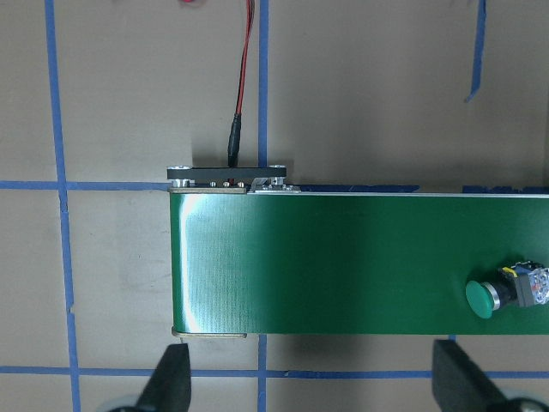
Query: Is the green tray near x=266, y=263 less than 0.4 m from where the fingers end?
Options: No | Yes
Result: Yes
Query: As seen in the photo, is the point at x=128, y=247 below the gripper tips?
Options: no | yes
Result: no
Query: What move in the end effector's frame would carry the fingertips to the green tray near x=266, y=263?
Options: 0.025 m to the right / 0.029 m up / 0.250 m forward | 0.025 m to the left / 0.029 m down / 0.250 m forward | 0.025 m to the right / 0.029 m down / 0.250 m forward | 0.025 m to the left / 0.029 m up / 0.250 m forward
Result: 0.025 m to the left / 0.029 m down / 0.250 m forward
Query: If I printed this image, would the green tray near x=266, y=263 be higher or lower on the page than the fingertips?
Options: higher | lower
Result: higher
